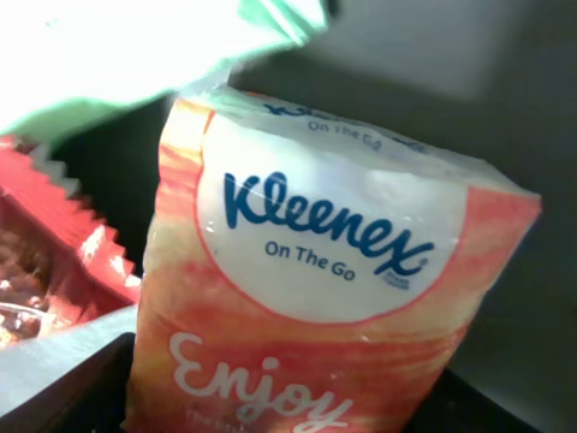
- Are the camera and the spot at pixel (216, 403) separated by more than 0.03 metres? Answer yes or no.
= yes
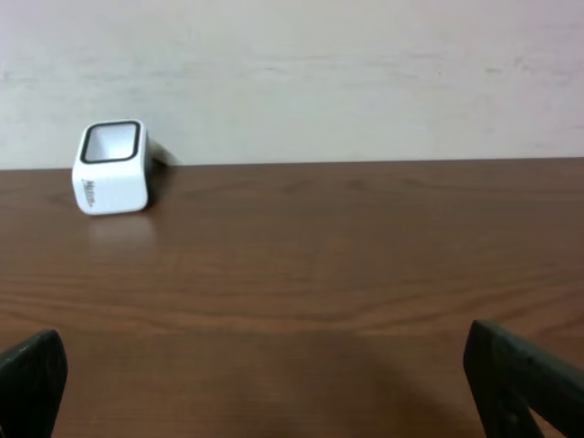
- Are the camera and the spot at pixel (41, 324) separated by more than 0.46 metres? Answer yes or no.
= no
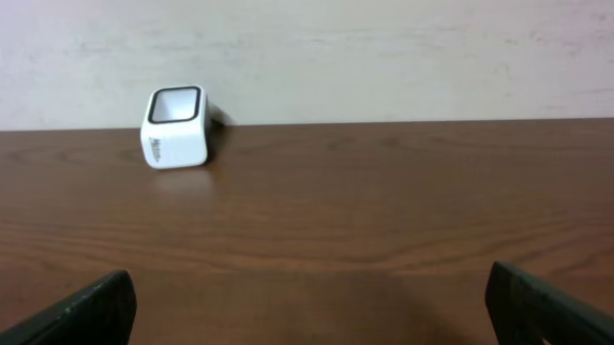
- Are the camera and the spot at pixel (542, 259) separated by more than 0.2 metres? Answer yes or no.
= yes
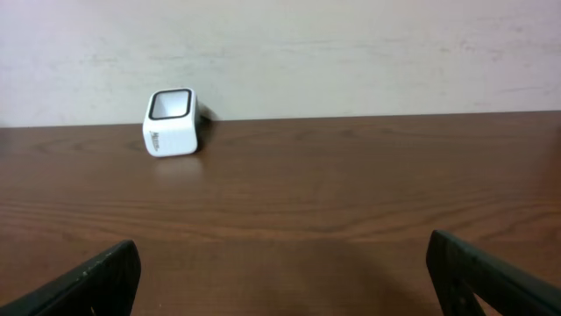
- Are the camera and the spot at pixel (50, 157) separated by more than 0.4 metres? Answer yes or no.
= yes
